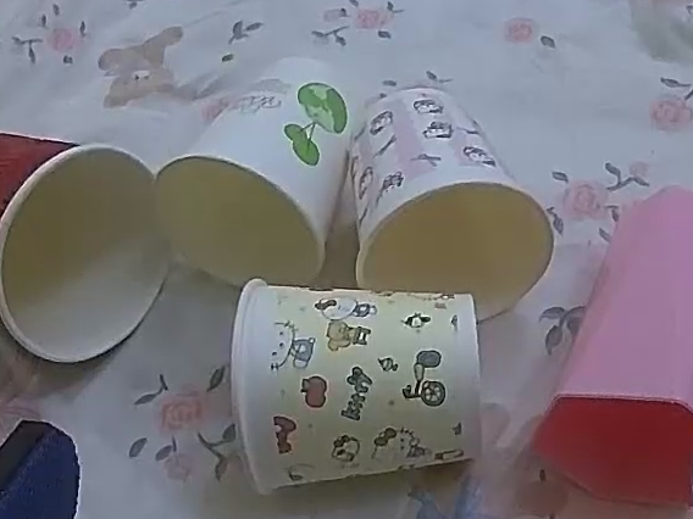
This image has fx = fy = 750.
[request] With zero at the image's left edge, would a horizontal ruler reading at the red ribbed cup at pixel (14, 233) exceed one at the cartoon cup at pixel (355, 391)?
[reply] No
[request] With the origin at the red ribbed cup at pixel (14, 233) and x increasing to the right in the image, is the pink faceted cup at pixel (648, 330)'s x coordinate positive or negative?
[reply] Positive
